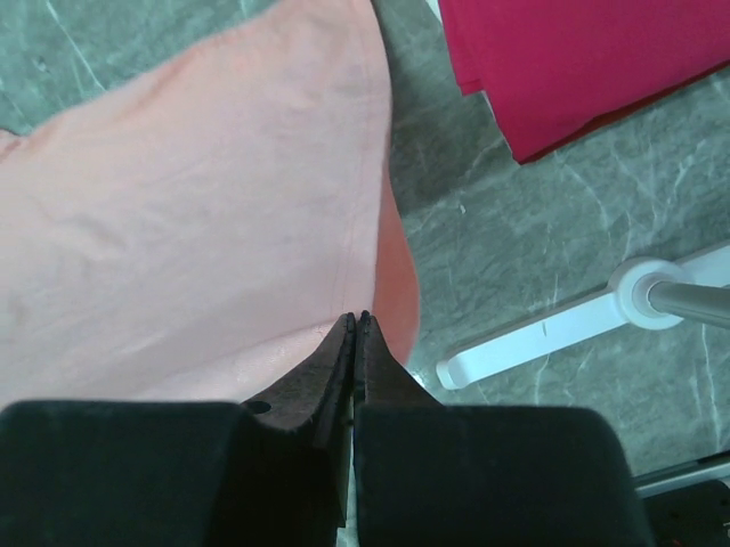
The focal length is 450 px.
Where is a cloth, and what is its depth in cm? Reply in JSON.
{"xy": [564, 68], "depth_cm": 31.3}
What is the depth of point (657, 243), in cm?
37.4
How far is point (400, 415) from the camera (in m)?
0.034
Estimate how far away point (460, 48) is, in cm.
34.0
